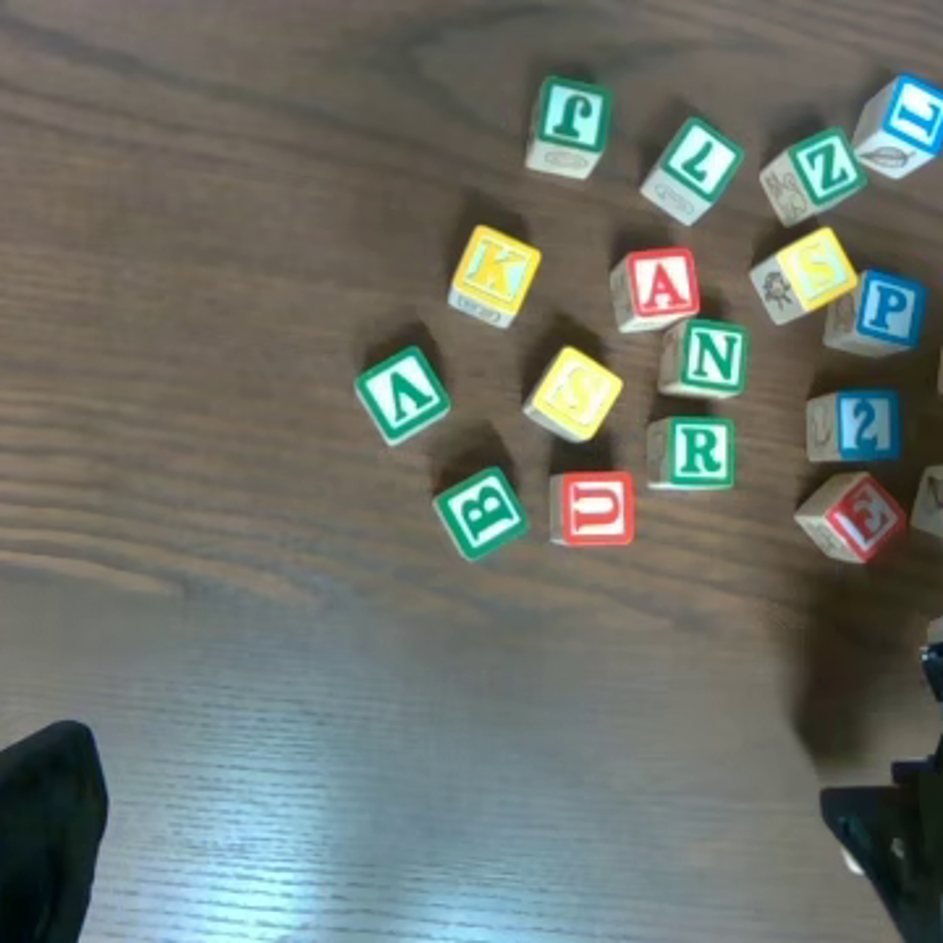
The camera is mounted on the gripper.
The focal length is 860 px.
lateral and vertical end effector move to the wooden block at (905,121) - right: 18 centimeters and up: 5 centimeters
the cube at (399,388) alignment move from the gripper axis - left: 4 centimeters and down: 5 centimeters
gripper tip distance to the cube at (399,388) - 27 centimeters
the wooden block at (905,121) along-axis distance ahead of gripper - 35 centimeters
